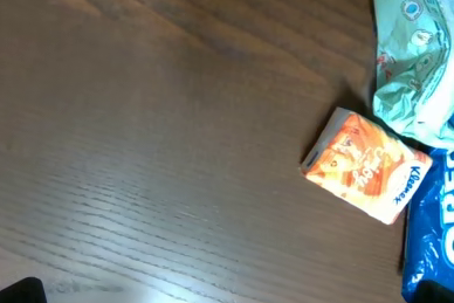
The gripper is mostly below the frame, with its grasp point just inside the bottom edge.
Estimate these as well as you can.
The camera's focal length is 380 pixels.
wrist camera vertical offset from the gripper's centerline to the pale teal foil packet near (424,1)
I need it in mm.
up: 62
I want to know the distance between the gripper fingertips and the blue pack. I need it in mm. Number only.
229
Find: distance between gripper tips and the orange packet near (360,164). I need it in mm. Number only.
180
To get my fingers lined up with the pale teal foil packet near (424,1), which way and how far do I move sideways in mm?
right: 121
